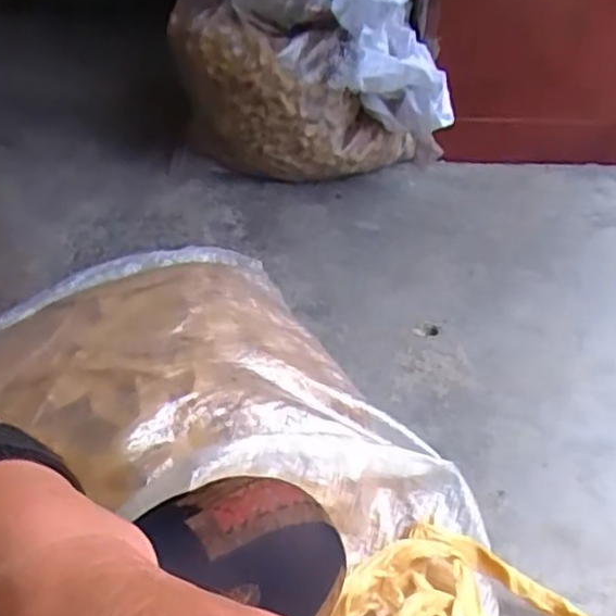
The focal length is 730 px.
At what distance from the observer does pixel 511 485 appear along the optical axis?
88.3 cm

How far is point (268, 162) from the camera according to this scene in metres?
1.385

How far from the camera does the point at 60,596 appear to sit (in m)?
0.179

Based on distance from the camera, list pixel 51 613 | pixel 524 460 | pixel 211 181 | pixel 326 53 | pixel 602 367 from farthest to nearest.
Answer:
pixel 211 181 → pixel 326 53 → pixel 602 367 → pixel 524 460 → pixel 51 613

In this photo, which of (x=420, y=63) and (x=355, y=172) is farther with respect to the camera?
(x=355, y=172)

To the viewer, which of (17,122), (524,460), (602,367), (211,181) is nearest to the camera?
(524,460)

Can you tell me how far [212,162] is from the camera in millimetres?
1445

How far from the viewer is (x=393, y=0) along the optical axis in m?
1.298

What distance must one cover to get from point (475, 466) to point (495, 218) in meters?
0.573

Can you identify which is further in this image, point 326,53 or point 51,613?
point 326,53

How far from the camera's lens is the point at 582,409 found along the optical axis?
99.5 centimetres

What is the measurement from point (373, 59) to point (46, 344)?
2.614 ft

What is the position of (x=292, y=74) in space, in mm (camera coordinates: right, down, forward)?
(-27, -411, 1290)

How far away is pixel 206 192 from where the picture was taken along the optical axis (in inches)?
54.21

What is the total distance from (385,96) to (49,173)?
2.454 feet

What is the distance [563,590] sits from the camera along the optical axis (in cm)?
79.2

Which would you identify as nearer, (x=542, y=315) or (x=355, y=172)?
(x=542, y=315)

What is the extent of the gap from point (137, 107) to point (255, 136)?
42.1cm

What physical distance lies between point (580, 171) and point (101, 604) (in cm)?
155.3

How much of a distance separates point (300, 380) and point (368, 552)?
208 mm

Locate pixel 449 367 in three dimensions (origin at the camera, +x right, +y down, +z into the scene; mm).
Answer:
(201, 85, 1031)

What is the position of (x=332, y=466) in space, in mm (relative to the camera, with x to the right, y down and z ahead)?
(25, 157, 715)

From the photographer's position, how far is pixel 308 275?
1181 mm
